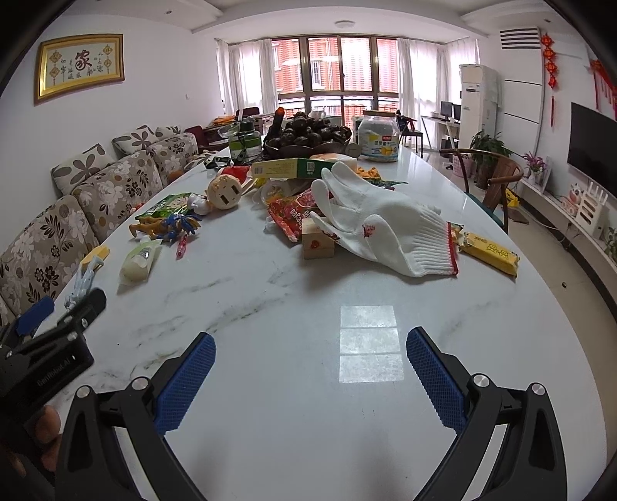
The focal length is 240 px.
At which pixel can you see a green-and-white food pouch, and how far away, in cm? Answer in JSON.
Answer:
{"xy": [140, 260], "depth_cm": 25.3}

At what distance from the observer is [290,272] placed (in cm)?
25.1

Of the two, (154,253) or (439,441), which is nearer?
(439,441)

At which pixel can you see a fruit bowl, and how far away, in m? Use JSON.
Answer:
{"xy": [309, 137], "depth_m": 0.487}

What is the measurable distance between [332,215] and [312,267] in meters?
0.059

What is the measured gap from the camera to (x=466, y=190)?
1.164m

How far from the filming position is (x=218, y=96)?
2.760 metres

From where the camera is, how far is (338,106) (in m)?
3.616

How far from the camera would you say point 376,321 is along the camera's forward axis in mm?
193

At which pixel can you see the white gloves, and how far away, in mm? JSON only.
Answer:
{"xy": [382, 227], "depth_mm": 229}

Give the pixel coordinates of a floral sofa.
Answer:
[77,216]

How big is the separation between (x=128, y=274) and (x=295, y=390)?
261 millimetres

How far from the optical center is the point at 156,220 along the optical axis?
347 mm

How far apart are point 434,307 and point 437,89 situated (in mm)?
4838

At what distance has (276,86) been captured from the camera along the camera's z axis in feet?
11.080

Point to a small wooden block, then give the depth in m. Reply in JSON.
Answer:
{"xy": [318, 243], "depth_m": 0.255}

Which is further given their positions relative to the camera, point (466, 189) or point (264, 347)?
point (466, 189)

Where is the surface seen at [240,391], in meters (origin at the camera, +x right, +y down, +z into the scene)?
(-0.050, 0.090, 0.150)

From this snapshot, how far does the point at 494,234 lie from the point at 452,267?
152 millimetres

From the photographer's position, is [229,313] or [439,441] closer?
[439,441]

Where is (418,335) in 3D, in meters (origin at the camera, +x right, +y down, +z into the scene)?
(0.050, 0.031, 0.098)

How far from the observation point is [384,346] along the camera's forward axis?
173 mm

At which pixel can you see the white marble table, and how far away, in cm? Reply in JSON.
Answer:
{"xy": [309, 385], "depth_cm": 15.3}
